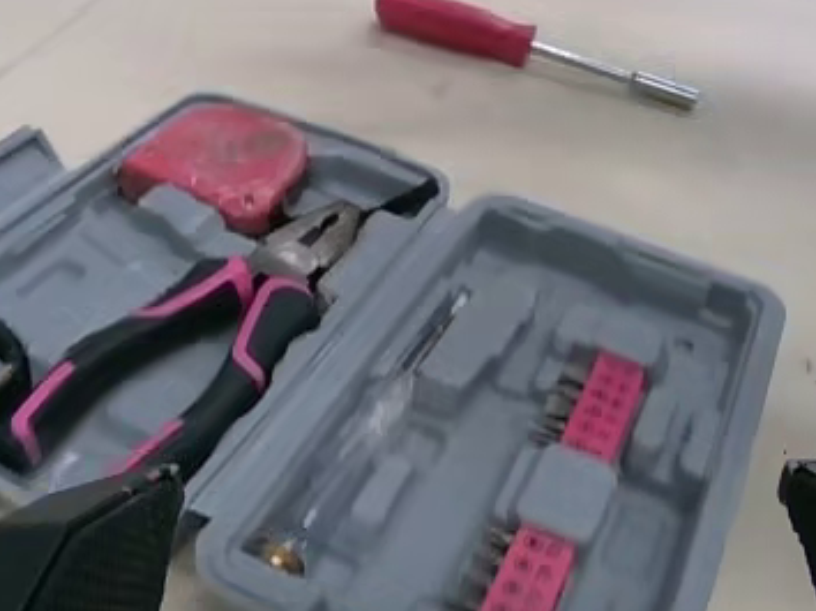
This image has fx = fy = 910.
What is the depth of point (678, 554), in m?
0.24
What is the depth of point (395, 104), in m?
0.42
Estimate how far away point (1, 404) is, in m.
0.25
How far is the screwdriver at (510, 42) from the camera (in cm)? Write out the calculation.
Physical size ≈ 17.0 cm
Edges: (377, 2), (697, 98)
Apparent size = sqrt((697 - 377)^2 + (98 - 2)^2) = 334 px
Depth = focal length * physical size / apparent size = 910 * 17.0 / 334 = 46.3 cm
